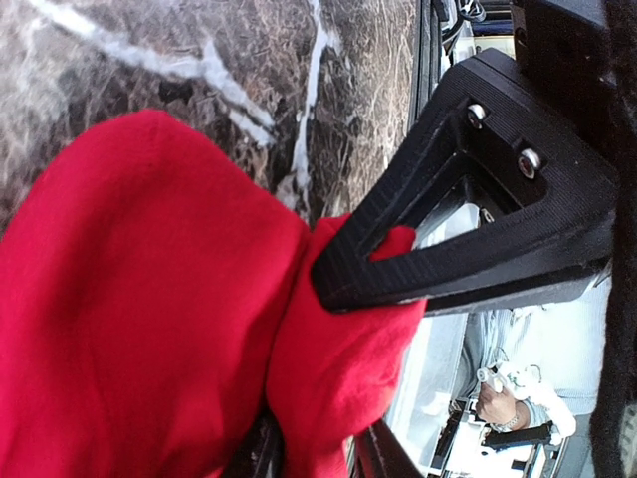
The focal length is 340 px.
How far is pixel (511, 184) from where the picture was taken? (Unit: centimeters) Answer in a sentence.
The camera sees pixel (511, 184) at a depth of 7.9 cm.
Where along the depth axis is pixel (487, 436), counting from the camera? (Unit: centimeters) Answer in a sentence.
Pixel (487, 436) sits 75.4 cm from the camera.
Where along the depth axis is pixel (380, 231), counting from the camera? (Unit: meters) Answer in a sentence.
Seen from the camera, pixel (380, 231) lies at a depth of 0.085 m.
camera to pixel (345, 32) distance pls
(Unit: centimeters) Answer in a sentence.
Measured from the camera, pixel (345, 32) is 11.8 cm away.
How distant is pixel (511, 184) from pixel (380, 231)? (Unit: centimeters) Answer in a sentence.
In the real scene, pixel (380, 231) and pixel (511, 184) are separated by 3.8 cm, point to point.
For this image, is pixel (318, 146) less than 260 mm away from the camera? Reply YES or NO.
YES.
